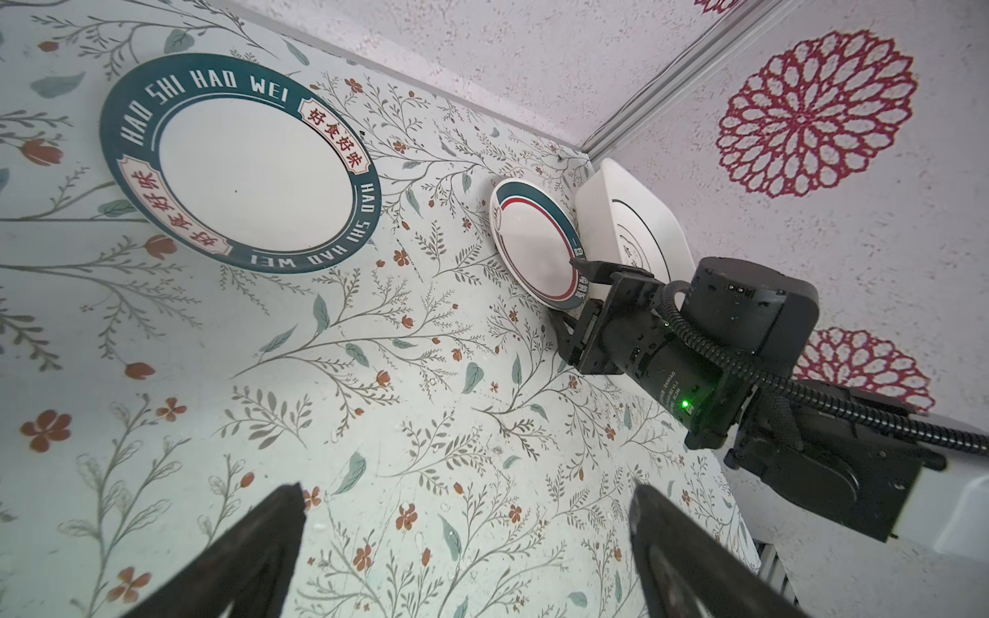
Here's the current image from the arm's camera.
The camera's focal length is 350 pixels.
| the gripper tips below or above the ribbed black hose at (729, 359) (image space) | Below. |
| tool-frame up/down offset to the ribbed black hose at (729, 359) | 0.038 metres down. |
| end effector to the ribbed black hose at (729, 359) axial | 0.117 metres. |
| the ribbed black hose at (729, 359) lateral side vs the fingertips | Right. |
